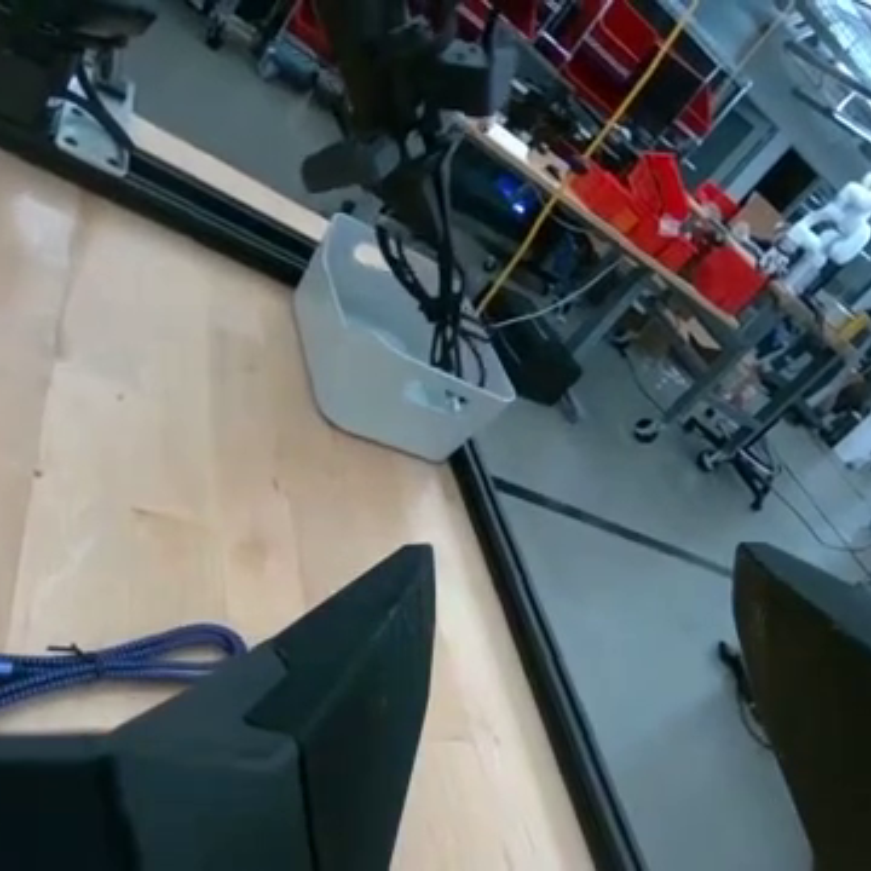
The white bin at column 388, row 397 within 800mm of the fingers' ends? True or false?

true

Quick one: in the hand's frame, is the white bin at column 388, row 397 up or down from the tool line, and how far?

108mm down

